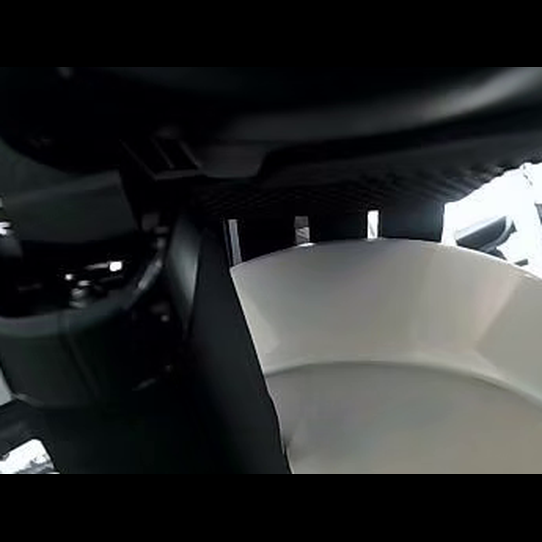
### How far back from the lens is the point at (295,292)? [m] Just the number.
0.098

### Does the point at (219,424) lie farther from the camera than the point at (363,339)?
no

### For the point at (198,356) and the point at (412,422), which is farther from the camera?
point at (412,422)

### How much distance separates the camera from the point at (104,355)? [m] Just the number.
0.054

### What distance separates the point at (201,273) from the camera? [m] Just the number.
0.061

